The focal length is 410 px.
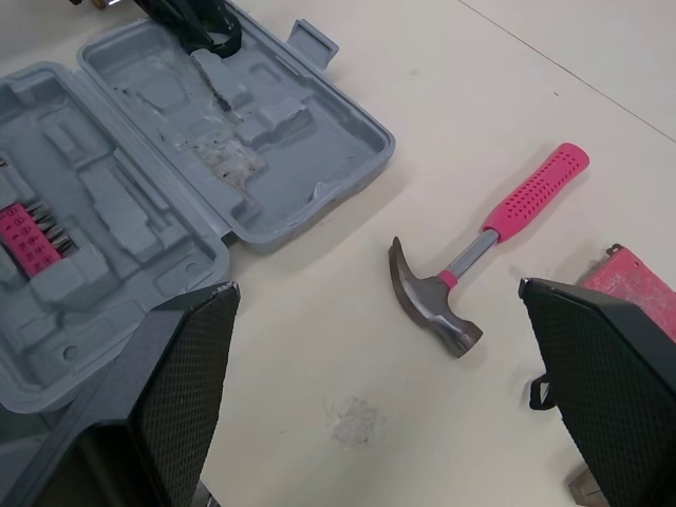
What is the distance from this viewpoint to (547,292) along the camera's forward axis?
0.089m

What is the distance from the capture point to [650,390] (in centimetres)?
6.1

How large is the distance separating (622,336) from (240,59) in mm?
309

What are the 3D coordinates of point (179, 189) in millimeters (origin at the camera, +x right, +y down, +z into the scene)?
(-94, -38, 242)

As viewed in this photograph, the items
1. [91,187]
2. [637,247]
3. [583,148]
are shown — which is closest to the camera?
[91,187]

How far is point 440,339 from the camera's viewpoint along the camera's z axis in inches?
9.05

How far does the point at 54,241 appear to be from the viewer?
0.223m

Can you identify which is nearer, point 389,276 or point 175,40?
point 389,276

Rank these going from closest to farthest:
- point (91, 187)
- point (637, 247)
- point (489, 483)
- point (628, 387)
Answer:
point (628, 387) → point (489, 483) → point (91, 187) → point (637, 247)

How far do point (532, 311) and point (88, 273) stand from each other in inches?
8.26

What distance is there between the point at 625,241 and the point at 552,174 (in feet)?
0.207

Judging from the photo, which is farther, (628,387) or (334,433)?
(334,433)

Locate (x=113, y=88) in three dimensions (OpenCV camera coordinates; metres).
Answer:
(-0.159, -0.116, 0.287)

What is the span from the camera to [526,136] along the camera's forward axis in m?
0.306

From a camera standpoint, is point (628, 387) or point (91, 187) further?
point (91, 187)

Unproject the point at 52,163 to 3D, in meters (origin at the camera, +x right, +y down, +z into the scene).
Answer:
(-0.177, -0.056, 0.252)

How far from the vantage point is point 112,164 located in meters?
0.253

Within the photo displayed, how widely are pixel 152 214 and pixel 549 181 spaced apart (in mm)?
249

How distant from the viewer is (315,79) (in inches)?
11.32

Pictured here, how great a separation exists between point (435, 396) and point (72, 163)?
0.253 m

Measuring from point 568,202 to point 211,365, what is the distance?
27.3 centimetres

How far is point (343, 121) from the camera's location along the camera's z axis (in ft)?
0.921

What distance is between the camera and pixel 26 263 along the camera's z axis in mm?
213
